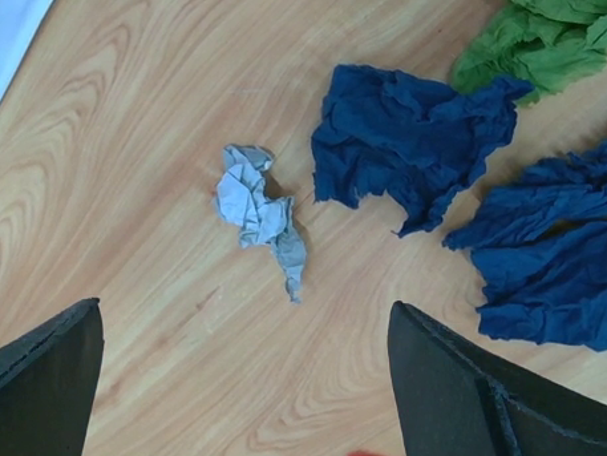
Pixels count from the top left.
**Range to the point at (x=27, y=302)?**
Roughly 36.4 cm from the viewpoint.

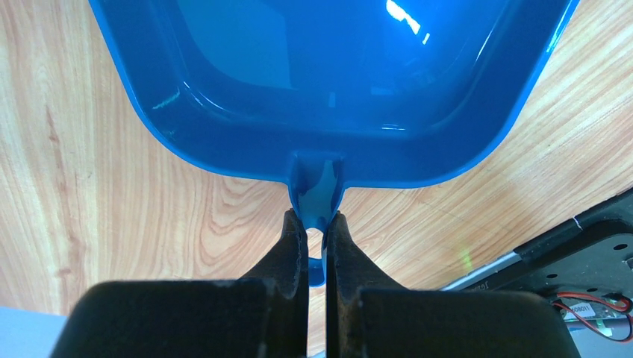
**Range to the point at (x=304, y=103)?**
Roughly 12.3 cm from the viewpoint.

